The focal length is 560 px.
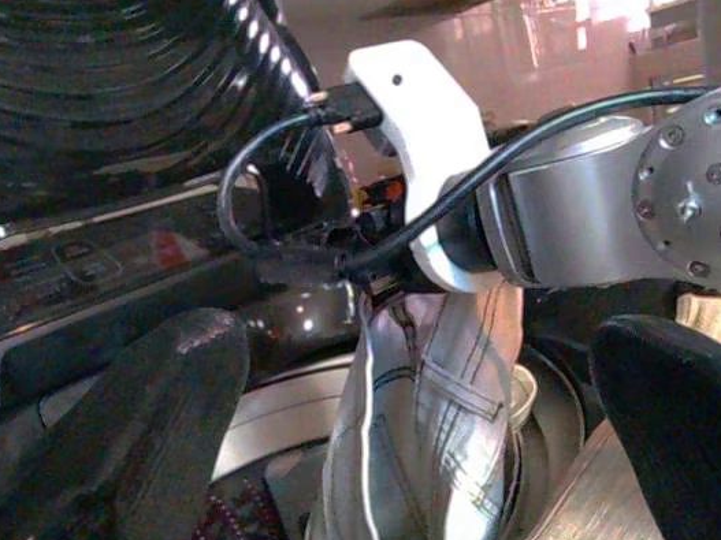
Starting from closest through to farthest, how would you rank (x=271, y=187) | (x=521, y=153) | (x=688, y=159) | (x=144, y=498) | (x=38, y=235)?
(x=144, y=498) < (x=688, y=159) < (x=521, y=153) < (x=38, y=235) < (x=271, y=187)

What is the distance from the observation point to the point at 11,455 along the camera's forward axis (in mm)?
390

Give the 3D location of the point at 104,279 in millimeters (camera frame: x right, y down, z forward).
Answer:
(-210, 8, 462)

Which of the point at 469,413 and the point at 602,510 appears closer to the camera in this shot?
the point at 602,510

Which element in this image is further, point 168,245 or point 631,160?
point 168,245

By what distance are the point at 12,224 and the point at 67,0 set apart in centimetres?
18.0

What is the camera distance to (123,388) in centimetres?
7.1

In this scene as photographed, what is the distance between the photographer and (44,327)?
0.426 meters

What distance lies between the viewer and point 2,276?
40.8 cm

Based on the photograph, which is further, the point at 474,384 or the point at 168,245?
the point at 168,245

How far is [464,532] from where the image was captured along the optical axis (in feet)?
0.911

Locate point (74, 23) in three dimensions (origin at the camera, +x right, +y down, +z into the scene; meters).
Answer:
(-0.222, -0.192, 0.441)

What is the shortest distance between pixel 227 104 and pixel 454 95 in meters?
0.328

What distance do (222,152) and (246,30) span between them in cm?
11.7

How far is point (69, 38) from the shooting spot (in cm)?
43.7

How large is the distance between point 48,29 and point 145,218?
157 mm

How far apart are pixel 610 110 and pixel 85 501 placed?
0.189m

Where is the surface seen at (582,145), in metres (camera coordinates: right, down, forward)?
(0.071, -0.040, 0.177)

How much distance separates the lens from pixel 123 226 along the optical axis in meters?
0.474

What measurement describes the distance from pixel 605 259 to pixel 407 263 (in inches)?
3.61

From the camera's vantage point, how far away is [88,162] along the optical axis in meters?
0.446

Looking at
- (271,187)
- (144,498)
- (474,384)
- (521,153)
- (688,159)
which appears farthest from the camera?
(271,187)

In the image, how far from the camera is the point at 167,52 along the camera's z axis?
477 mm
